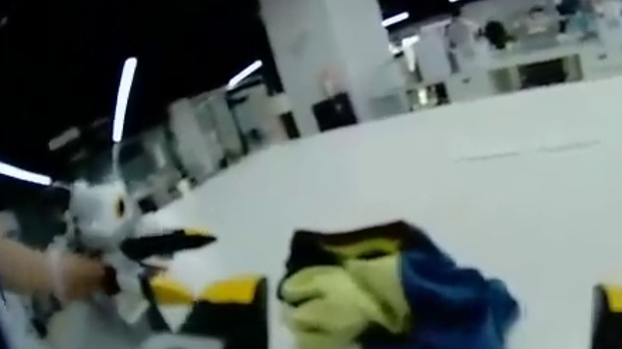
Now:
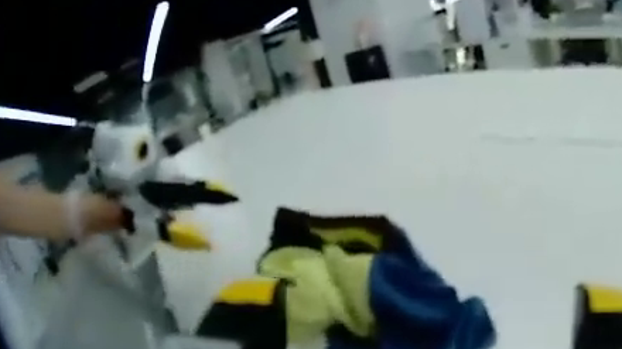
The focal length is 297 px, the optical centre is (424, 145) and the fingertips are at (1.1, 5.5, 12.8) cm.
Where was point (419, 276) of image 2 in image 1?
[445, 265]
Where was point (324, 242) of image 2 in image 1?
[343, 257]
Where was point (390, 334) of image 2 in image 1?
[427, 322]
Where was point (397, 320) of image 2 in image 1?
[433, 306]
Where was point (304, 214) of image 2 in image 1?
[320, 233]
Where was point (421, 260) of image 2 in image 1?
[444, 252]
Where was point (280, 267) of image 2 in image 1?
[302, 285]
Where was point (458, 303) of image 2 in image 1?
[485, 281]
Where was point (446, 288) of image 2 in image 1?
[471, 271]
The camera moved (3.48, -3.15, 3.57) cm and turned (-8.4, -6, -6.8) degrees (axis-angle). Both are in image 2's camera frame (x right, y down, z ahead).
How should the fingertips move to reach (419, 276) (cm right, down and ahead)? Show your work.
Match in image 1: (445, 265)
Lens distortion: small
With the camera's turn undone = (445, 265) rotated by (8.4, 6, 6.8) degrees = (463, 221)
Parallax in y = 221 - 276 = -55 px
Pixels from centre = 221 - 145 = 76 px
Depth = (focal length × move down - pixels from centre × move ahead) / parallax = (297 × (-3.15) - 76 × 3.57) / (-55) = (-935.55 - 271.32) / (-55) = -1206.87 / (-55) = 21.9 cm
Right of the camera ≈ -0.4 cm
Down from the camera ≈ 10.4 cm
Offset = (right, down, depth) - fingertips = (-0.4, 10.4, 21.9) - (1.1, 5.5, 12.8) = (-1.5, 4.9, 9.1) cm
Is that point where the fingertips would close? no
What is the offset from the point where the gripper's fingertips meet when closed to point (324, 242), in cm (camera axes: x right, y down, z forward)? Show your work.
Match in image 1: (343, 257)
Lens distortion: small
With the camera's turn undone = (343, 257) rotated by (8.4, 6, 6.8) degrees = (369, 200)
Parallax in x = 369 - 324 = 45 px
Pixels from centre = 369 - 424 = -55 px
Depth = (focal length × move right - pixels from centre × move ahead) / parallax = (297 × 3.48 - (-55) × 3.57) / 45 = (1033.56 - (-196.35)) / 45 = 1229.91 / 45 = 27.3 cm
Right of the camera ≈ -10.0 cm
Down from the camera ≈ 9.7 cm
Offset = (right, down, depth) - fingertips = (-10.0, 9.7, 27.3) - (1.1, 5.5, 12.8) = (-11.1, 4.2, 14.5) cm
Is that point where the fingertips would close? no
